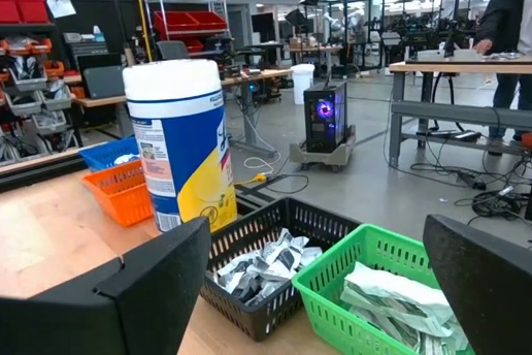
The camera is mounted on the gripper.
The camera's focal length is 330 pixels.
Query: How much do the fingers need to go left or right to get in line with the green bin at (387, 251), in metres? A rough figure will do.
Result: 0.09 metres to the right, more or less.
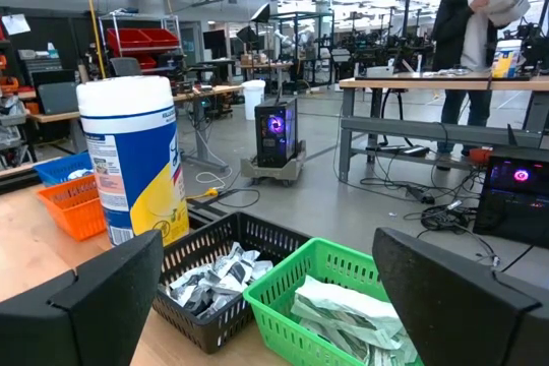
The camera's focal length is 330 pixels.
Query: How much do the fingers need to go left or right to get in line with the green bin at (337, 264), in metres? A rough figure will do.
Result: 0.09 metres to the right, more or less.
